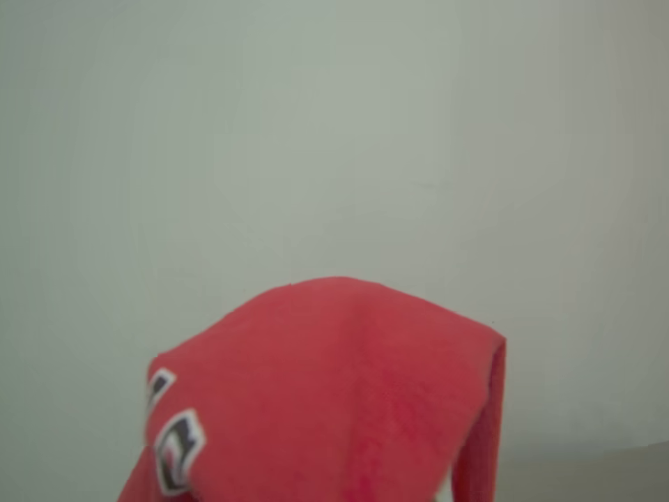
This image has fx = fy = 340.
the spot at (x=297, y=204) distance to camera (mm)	652
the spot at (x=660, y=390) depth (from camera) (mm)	804
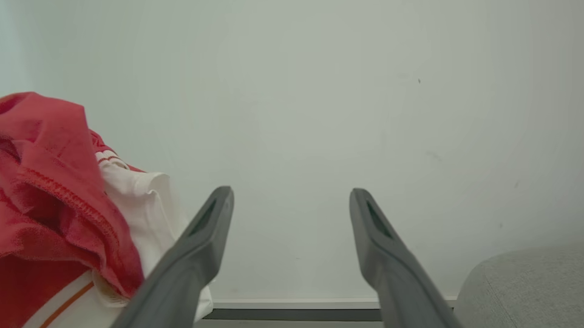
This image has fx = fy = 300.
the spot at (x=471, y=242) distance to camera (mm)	651
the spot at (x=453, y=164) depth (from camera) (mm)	617
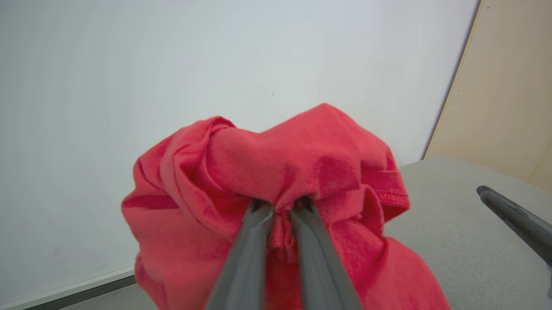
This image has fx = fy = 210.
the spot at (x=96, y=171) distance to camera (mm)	480
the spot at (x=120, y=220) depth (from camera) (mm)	550
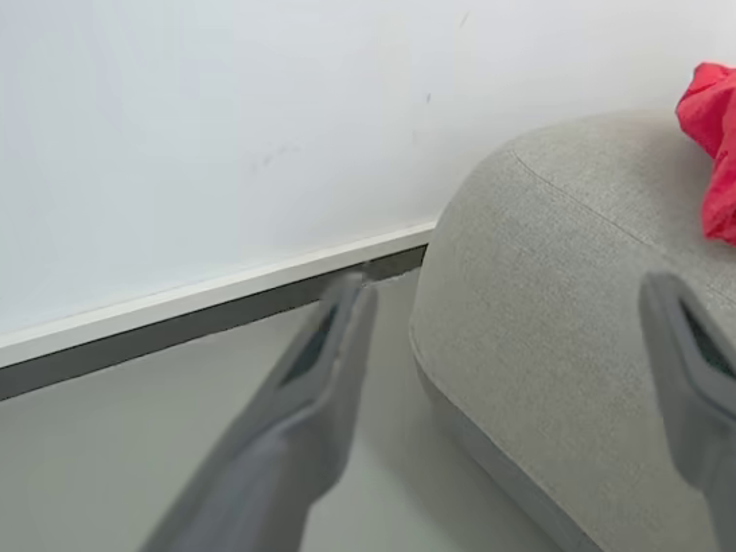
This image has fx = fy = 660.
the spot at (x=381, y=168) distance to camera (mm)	767
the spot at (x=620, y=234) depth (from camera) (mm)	431
